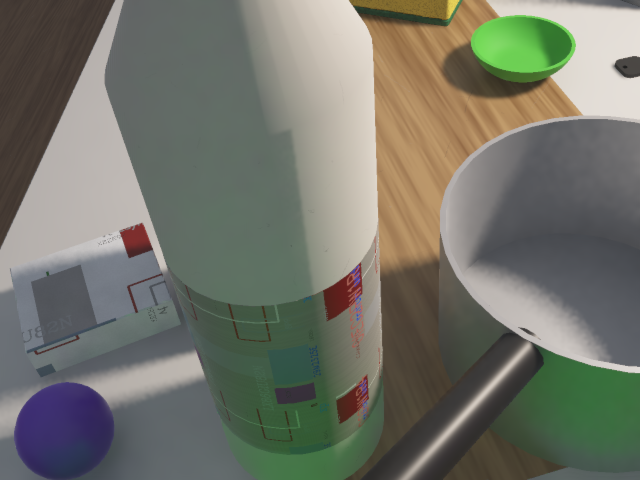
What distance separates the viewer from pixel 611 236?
0.480m

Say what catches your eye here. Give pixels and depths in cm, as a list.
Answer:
- ball [64, 431]: 37.3 cm

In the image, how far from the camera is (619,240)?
47.9 centimetres

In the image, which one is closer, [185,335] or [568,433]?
[568,433]

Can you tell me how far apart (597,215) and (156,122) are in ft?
1.096

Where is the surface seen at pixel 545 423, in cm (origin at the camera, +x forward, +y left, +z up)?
(36.5, -10.9, -8.8)

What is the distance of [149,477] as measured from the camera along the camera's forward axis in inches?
15.80

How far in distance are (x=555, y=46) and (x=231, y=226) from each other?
0.458 metres

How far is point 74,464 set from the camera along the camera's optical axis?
14.86 inches

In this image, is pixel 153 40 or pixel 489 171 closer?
pixel 153 40

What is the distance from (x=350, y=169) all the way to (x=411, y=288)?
23.5 cm

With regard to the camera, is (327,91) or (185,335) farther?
(185,335)

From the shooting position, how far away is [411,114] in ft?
1.934

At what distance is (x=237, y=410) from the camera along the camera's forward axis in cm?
34.2

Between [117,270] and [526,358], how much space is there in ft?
0.853

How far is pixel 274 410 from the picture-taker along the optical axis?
1.082 ft

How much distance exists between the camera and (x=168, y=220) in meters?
0.257

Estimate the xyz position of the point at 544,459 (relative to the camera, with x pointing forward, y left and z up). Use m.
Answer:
(0.390, -0.116, -0.113)
